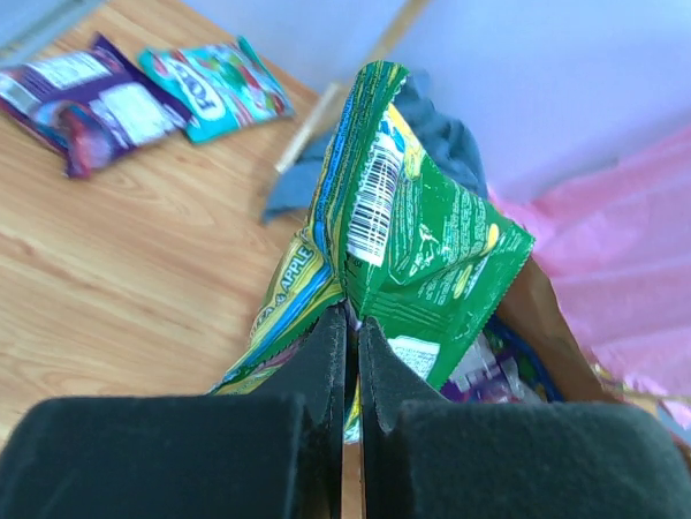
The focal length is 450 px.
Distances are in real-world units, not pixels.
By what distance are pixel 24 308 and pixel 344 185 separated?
359mm

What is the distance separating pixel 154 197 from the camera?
48.3cm

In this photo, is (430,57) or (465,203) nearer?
(465,203)

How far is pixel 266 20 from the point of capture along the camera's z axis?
0.65 meters

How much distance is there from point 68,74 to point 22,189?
4.86 inches

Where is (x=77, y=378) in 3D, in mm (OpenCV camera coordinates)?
(-218, 97, 365)

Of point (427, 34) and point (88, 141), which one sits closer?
point (88, 141)

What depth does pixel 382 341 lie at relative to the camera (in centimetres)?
11.6

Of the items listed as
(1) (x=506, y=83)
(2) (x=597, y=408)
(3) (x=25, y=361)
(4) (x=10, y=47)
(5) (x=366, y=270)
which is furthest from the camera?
(1) (x=506, y=83)

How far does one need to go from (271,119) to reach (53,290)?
36.5cm

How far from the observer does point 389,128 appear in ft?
0.45

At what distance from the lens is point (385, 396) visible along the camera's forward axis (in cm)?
8.1

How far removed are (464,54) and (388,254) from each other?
59.3 centimetres

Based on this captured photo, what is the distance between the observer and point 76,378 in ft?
1.20

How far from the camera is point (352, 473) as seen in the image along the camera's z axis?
44.6 centimetres

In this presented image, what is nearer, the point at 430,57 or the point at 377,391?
the point at 377,391

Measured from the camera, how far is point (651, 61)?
59.3cm

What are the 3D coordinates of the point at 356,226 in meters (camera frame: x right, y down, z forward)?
(0.003, -0.009, 0.130)

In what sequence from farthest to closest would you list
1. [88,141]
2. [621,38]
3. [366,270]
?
1. [621,38]
2. [88,141]
3. [366,270]

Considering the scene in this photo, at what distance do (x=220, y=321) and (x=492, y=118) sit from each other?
1.692 feet

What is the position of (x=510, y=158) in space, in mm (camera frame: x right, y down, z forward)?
(277, -168, 748)

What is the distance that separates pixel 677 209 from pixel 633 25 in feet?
0.80

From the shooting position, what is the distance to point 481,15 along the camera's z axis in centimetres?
59.3
